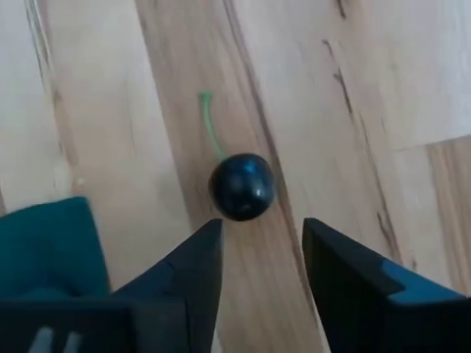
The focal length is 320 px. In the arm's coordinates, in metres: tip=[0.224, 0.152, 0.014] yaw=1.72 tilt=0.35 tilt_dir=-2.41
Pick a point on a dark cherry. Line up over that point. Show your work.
Dark cherry: pixel (242, 187)
Spot straight below the gripper: (272, 218)
Error right in the image ≈ -0.009 m
Error up in the image ≈ 0.014 m
Image right, in the arm's axes = (cos(yaw), sin(yaw)) = (cos(1.72), sin(1.72)) = (-0.149, 0.989)
Image up, in the arm's axes = (-sin(yaw), cos(yaw)) = (-0.989, -0.149)
Move = error right × image right + error up × image up = -0.009 × (-0.149, 0.989) + 0.014 × (-0.989, -0.149) = (-0.013, -0.011) m
New position = tip + move = (0.224, 0.152) + (-0.013, -0.011) = (0.211, 0.141) m
Length of the move = √((-0.013)² + (-0.011)²) = 0.017 m
Lined up already (within 0.02 m)? 0.017 < 0.02, so yes
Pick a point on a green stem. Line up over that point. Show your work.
Green stem: pixel (205, 96)
Spot straight below the gripper: (272, 218)
Error right in the image ≈ -0.028 m
Error up in the image ≈ 0.051 m
Image right, in the arm's axes = (cos(yaw), sin(yaw)) = (cos(1.72), sin(1.72)) = (-0.149, 0.989)
Image up, in the arm's axes = (-sin(yaw), cos(yaw)) = (-0.989, -0.149)
Move = error right × image right + error up × image up = -0.028 × (-0.149, 0.989) + 0.051 × (-0.989, -0.149) = (-0.046, -0.035) m
New position = tip + move = (0.224, 0.152) + (-0.046, -0.035) = (0.178, 0.117) m
Length of the move = √((-0.046)² + (-0.035)²) = 0.058 m
Lined up already (within 0.02 m)? 0.058 ≥ 0.02, so no
